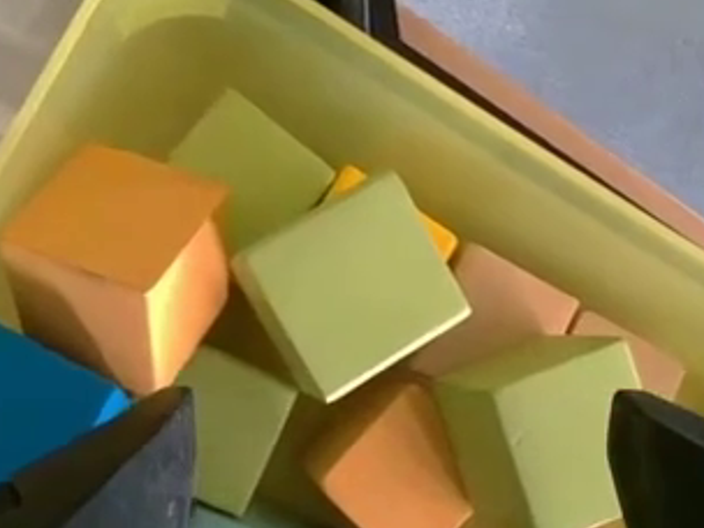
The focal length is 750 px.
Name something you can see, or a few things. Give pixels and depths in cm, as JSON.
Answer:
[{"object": "yellow tray", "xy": [84, 52], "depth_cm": 11.9}]

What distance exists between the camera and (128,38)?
131 mm

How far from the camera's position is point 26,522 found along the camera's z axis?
6.5 centimetres

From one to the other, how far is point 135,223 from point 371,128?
0.048m

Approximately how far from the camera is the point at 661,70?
1204mm

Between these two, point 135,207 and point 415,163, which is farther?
point 415,163

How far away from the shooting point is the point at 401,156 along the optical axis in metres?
0.147

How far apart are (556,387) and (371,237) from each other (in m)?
0.042

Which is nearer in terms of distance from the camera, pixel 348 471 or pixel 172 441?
pixel 172 441

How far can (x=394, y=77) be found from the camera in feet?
0.422

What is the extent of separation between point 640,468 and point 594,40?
3.898 feet

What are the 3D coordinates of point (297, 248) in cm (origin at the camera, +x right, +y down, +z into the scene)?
(-0.9, -0.2, 12.4)

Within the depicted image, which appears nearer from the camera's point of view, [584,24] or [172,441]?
[172,441]

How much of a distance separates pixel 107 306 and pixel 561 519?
0.086m

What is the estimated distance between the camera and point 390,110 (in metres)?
0.137

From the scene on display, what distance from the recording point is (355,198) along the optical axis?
12.7 centimetres

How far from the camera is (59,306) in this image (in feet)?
0.414

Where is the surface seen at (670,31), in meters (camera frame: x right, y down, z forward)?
(0.494, -0.361, 1.213)
